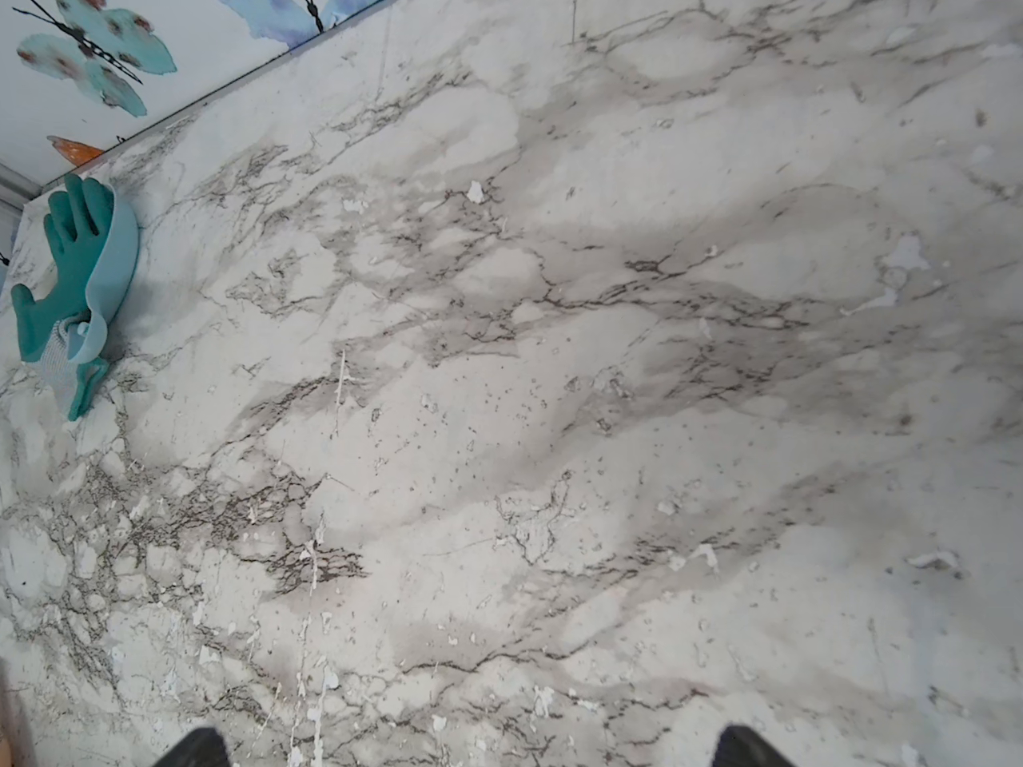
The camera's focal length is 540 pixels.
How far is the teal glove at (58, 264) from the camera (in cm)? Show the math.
Physical size ≈ 15.8 cm
Edges: (35, 361), (80, 180)
Size in the image = √((80 - 35)² + (361 - 180)²) = 187 px
Distance = focal length × physical size / size in the image = 540 × 15.8 / 187 = 45.6 cm
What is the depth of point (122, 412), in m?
0.41
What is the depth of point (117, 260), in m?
0.42
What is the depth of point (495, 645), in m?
0.22
